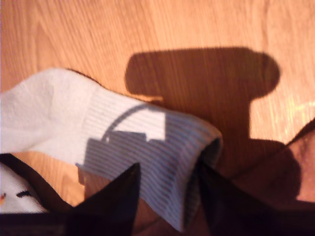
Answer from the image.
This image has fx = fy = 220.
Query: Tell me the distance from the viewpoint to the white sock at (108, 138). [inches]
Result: 6.4
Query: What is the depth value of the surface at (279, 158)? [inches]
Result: 4.7
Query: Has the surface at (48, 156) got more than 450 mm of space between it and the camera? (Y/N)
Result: N
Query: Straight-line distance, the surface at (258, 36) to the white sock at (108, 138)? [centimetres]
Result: 11.5
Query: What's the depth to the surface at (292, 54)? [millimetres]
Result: 113
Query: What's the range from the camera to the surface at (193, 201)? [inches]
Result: 5.0
